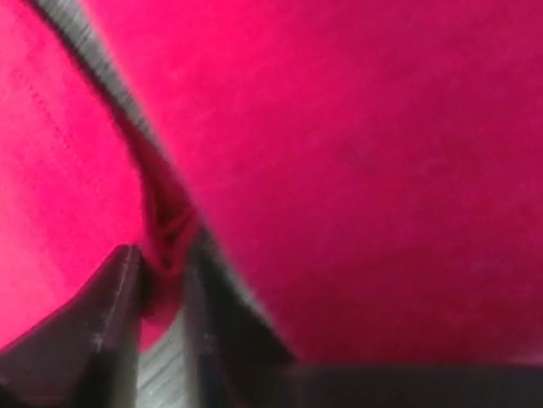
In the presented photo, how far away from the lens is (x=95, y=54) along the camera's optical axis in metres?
0.156

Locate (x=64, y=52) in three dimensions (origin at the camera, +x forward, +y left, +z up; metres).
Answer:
(0.158, 0.051, 0.037)

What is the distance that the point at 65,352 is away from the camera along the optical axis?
0.085 m

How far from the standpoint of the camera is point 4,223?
0.175m

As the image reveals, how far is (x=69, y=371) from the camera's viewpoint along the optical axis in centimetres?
7.8

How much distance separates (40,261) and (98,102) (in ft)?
0.157

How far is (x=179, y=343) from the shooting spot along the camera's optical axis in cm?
16.1

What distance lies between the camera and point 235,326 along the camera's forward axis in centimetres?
9.9

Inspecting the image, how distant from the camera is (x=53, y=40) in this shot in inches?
6.24

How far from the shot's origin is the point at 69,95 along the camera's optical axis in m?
0.160

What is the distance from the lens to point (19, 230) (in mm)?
174

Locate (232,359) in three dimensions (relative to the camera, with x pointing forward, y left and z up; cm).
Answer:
(8.6, 0.5, -2.0)

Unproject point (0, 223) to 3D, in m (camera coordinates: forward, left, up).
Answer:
(0.175, 0.074, -0.005)
